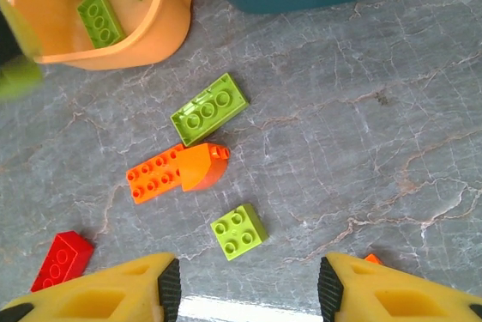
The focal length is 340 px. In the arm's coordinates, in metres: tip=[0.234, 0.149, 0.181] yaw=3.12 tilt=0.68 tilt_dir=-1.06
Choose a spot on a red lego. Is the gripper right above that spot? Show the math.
Red lego: pixel (69, 253)
Where the gripper would land: (334, 213)
Offset right in the picture: about -0.236 m
Offset up in the picture: about -0.042 m
Picture right, in the arm's axes = (cos(yaw), sin(yaw)) = (cos(3.12), sin(3.12)) = (-1.000, 0.022)
Picture up, in the arm's axes = (-sin(yaw), cos(yaw)) = (-0.022, -1.000)
Move = offset right * picture right + offset up * picture up = -0.236 * (-1.000, 0.022) + (-0.042) * (-0.022, -1.000) = (0.237, 0.037) m
Target = tip + move = (0.234, 0.149) + (0.237, 0.037) = (0.471, 0.186) m
Length of the move = sqrt(0.237^2 + 0.037^2) = 0.240 m
Lined up (within 0.02 m)? 0.240 >= 0.02, so no
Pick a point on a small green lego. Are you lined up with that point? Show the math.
Small green lego: pixel (239, 232)
Where the gripper would land: (334, 213)
Offset right in the picture: about -0.068 m
Offset up in the picture: about -0.014 m
Picture right, in the arm's axes = (cos(yaw), sin(yaw)) = (cos(3.12), sin(3.12)) = (-1.000, 0.022)
Picture up, in the arm's axes = (-sin(yaw), cos(yaw)) = (-0.022, -1.000)
Move = offset right * picture right + offset up * picture up = -0.068 * (-1.000, 0.022) + (-0.014) * (-0.022, -1.000) = (0.068, 0.013) m
Target = tip + move = (0.234, 0.149) + (0.068, 0.013) = (0.302, 0.162) m
Length of the move = sqrt(0.068^2 + 0.013^2) = 0.069 m
Lined up (within 0.02 m)? 0.069 >= 0.02, so no
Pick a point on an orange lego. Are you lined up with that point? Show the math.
Orange lego: pixel (155, 176)
Where the gripper would land: (334, 213)
Offset right in the picture: about -0.151 m
Offset up in the picture: about 0.029 m
Picture right, in the arm's axes = (cos(yaw), sin(yaw)) = (cos(3.12), sin(3.12)) = (-1.000, 0.022)
Picture up, in the arm's axes = (-sin(yaw), cos(yaw)) = (-0.022, -1.000)
Move = offset right * picture right + offset up * picture up = -0.151 * (-1.000, 0.022) + 0.029 * (-0.022, -1.000) = (0.150, -0.032) m
Target = tip + move = (0.234, 0.149) + (0.150, -0.032) = (0.384, 0.117) m
Length of the move = sqrt(0.150^2 + (-0.032)^2) = 0.153 m
Lined up (within 0.02 m)? 0.153 >= 0.02, so no
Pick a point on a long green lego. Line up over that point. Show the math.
Long green lego: pixel (222, 100)
Where the gripper would land: (334, 213)
Offset right in the picture: about -0.087 m
Offset up in the picture: about 0.090 m
Picture right, in the arm's axes = (cos(yaw), sin(yaw)) = (cos(3.12), sin(3.12)) = (-1.000, 0.022)
Picture up, in the arm's axes = (-sin(yaw), cos(yaw)) = (-0.022, -1.000)
Move = offset right * picture right + offset up * picture up = -0.087 * (-1.000, 0.022) + 0.090 * (-0.022, -1.000) = (0.085, -0.092) m
Target = tip + move = (0.234, 0.149) + (0.085, -0.092) = (0.319, 0.057) m
Length of the move = sqrt(0.085^2 + (-0.092)^2) = 0.125 m
Lined up before the move (within 0.02 m)? 0.125 >= 0.02, so no
